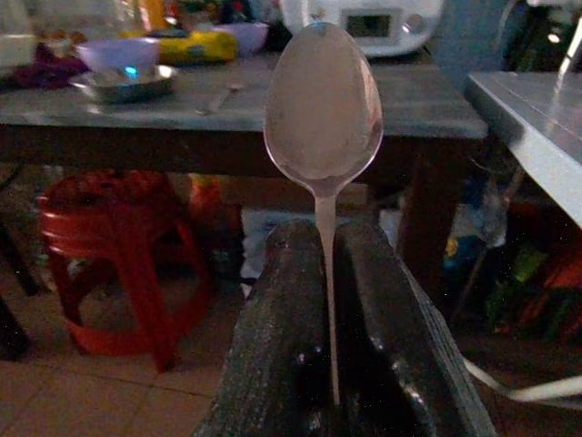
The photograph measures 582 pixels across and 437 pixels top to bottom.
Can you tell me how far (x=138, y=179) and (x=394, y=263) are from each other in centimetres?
93.1

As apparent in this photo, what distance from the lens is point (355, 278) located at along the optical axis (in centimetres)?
7.1

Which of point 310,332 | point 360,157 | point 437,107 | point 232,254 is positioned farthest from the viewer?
point 232,254

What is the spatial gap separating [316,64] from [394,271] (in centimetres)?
8.4

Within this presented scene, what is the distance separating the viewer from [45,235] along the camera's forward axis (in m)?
0.830

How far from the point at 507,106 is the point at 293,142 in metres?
0.478

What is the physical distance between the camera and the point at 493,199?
32.15 inches

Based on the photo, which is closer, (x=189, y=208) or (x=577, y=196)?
(x=577, y=196)

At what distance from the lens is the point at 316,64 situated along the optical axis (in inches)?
4.99

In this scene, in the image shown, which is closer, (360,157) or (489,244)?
(360,157)

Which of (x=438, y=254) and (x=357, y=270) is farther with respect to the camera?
(x=438, y=254)

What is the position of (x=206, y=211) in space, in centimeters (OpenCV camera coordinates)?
(-26.3, 0.4, 115.8)

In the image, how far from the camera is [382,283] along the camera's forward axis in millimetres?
68

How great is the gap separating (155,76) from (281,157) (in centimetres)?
57.8

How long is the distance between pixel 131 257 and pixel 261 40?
59.9 cm

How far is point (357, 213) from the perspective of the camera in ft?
3.364

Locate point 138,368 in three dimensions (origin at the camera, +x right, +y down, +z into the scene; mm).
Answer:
(-408, 424, 982)

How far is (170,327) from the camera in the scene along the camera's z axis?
0.942 m

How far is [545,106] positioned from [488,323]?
67.5 centimetres

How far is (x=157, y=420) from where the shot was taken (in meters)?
0.864

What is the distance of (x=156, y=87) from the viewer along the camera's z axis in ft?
1.784

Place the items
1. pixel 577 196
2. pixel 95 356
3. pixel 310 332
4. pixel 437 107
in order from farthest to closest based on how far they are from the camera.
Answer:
pixel 95 356, pixel 437 107, pixel 577 196, pixel 310 332

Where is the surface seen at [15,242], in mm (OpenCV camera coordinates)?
(-883, 105, 1179)
